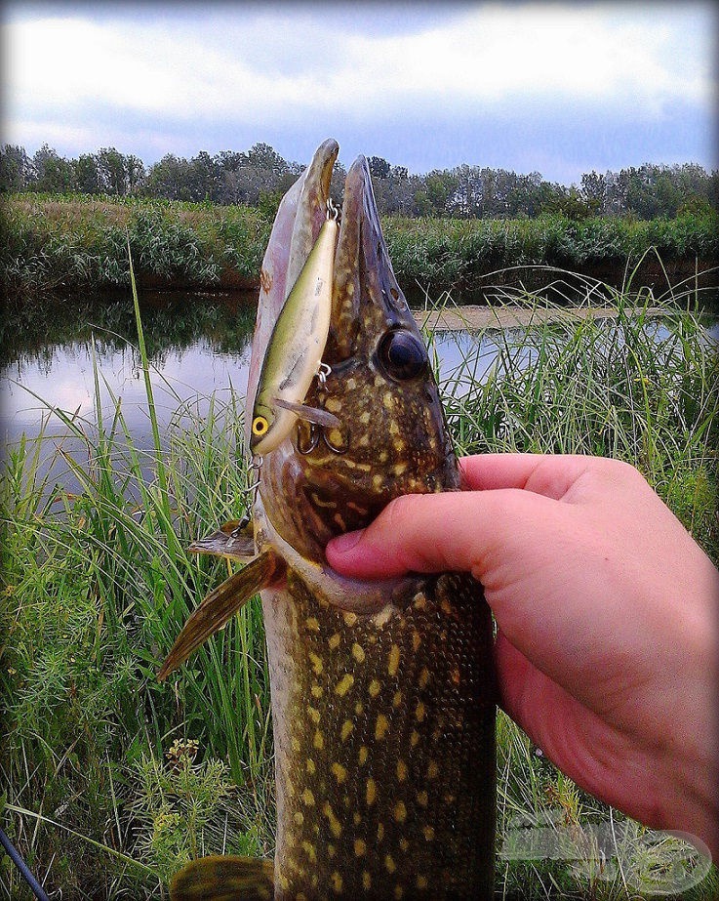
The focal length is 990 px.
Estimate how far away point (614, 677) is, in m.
0.303
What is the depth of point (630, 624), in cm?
29.7
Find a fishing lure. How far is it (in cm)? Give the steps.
Pixel: (297, 348)
Opposite edges: (269, 452), (332, 204)
Size in pixels = sqrt((332 - 269)**2 + (452 - 204)**2) = 256 px
True size ~ 7.6 cm
Depth = focal length * true size / size in pixels = 990 * 7.6 / 256 = 29.4 cm
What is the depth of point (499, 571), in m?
0.312
